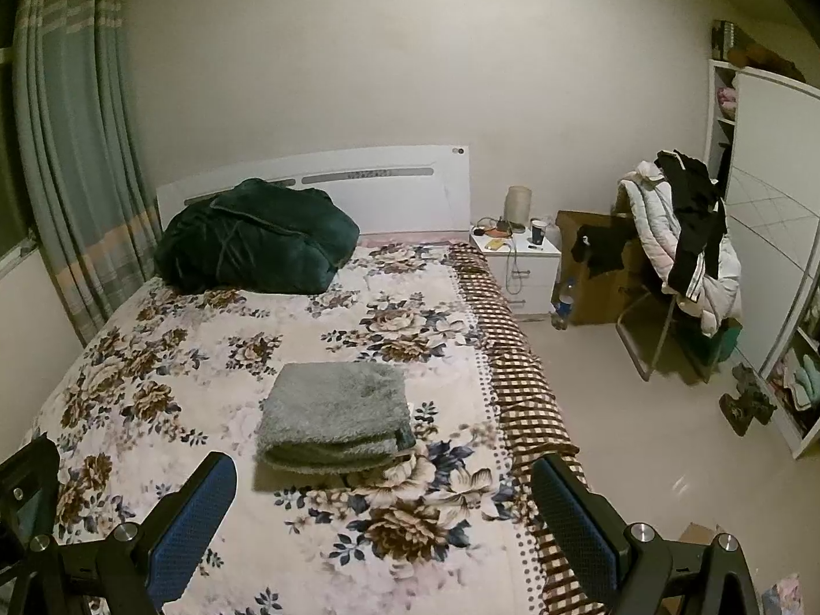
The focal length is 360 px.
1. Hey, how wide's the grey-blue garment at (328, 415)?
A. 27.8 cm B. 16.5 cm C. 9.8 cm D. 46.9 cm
A. 27.8 cm
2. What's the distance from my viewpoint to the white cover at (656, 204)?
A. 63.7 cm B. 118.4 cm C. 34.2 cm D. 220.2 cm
B. 118.4 cm
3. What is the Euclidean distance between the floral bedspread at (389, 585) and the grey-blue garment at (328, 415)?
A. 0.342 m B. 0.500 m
A. 0.342 m
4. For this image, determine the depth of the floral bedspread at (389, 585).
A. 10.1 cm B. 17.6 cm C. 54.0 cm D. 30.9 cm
C. 54.0 cm
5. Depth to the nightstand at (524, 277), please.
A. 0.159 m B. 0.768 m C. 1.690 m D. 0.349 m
C. 1.690 m
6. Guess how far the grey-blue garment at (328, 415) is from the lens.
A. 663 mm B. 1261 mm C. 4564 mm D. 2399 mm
A. 663 mm
